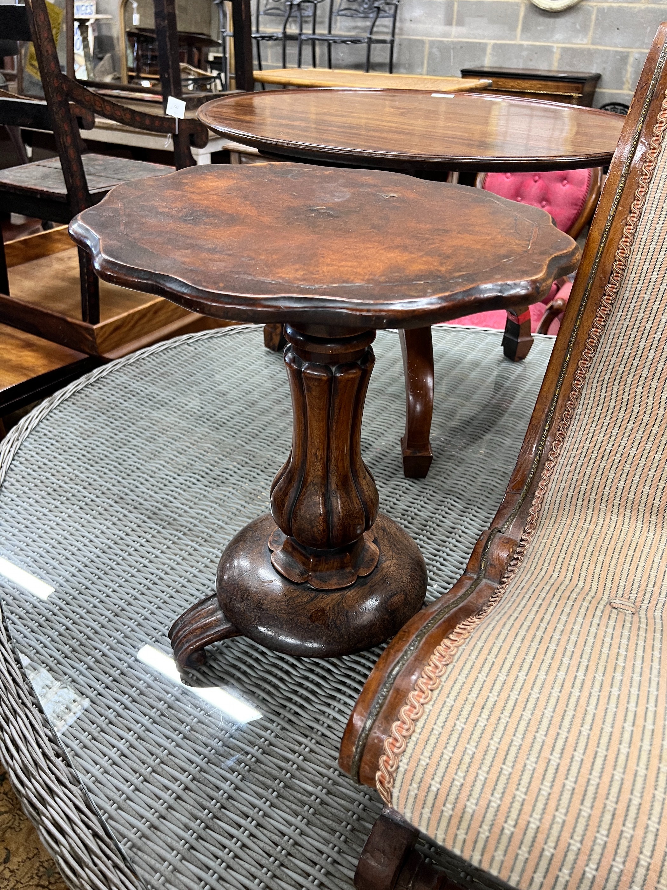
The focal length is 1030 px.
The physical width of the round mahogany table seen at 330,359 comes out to 526 millimetres.
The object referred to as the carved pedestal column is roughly 388 millimetres long.
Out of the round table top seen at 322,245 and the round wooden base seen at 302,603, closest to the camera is the round table top.
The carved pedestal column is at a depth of 1180 millimetres.
